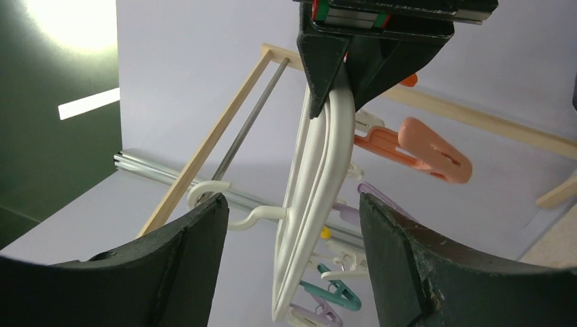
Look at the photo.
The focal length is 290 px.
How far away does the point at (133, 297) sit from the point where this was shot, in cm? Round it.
about 6 centimetres
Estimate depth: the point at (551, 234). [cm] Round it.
about 55 centimetres
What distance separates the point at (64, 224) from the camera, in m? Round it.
about 0.57 metres
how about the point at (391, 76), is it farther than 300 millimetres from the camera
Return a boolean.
false
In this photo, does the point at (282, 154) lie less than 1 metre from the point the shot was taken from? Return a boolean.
true
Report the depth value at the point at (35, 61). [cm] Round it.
about 155 centimetres
